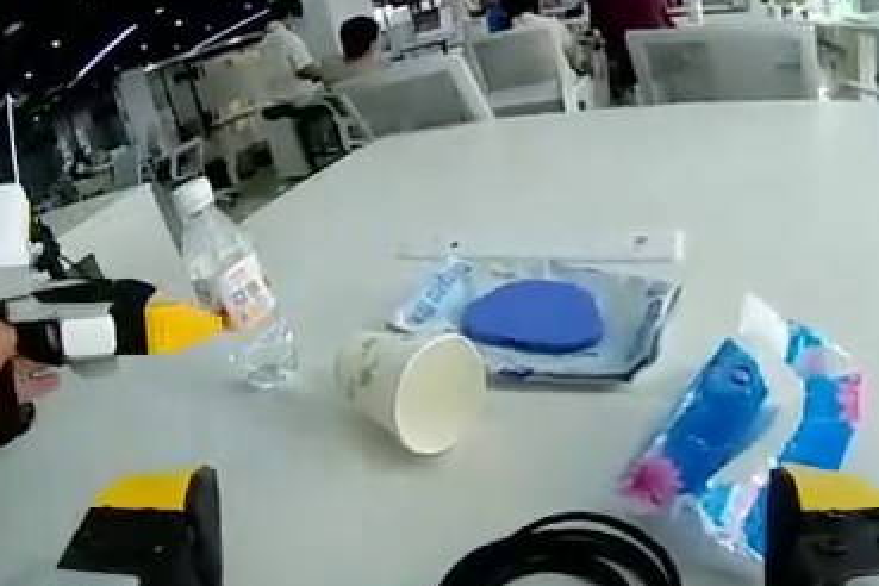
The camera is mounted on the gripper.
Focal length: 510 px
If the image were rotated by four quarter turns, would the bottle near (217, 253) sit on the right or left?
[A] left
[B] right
A
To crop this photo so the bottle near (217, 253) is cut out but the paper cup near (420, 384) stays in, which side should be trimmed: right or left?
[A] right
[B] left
B
